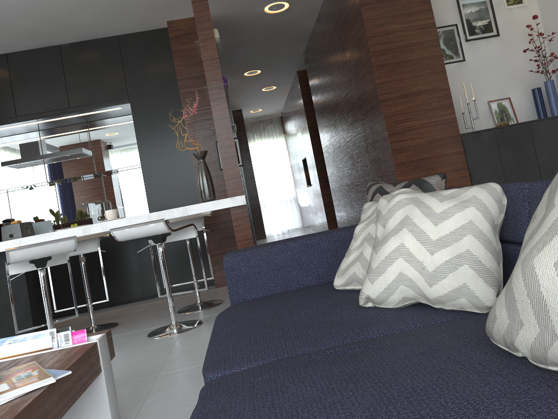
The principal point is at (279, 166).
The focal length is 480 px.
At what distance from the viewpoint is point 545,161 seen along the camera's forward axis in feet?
12.2

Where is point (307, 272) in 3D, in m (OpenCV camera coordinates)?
(0.12, 0.46, 2.07)

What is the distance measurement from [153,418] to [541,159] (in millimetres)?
3328

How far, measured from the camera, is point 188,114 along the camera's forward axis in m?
4.52

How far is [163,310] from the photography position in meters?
3.84

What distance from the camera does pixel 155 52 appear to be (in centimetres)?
469

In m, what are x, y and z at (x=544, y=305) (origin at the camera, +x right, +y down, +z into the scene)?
(0.42, 0.22, 0.77)

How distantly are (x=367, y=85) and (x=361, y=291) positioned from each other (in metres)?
2.71

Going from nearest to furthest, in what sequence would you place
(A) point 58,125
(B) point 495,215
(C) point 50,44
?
(B) point 495,215 → (C) point 50,44 → (A) point 58,125

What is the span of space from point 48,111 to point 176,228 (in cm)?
241

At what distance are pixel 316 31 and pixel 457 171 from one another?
2.55m

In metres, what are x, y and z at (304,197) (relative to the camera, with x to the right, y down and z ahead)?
(0.49, 0.59, 9.33)

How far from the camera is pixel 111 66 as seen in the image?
15.3 ft

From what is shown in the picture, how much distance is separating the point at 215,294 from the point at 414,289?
3008 mm

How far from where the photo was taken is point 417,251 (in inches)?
53.3

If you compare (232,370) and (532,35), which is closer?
(232,370)

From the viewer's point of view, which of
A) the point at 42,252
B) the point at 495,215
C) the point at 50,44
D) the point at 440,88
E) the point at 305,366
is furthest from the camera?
the point at 50,44

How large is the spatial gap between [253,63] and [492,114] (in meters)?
3.38

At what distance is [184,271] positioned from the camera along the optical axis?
4539mm

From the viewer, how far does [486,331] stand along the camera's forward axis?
3.16 feet

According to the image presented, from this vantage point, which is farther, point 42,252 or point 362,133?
point 362,133

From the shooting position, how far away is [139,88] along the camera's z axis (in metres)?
4.65

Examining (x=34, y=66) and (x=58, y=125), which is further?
(x=58, y=125)
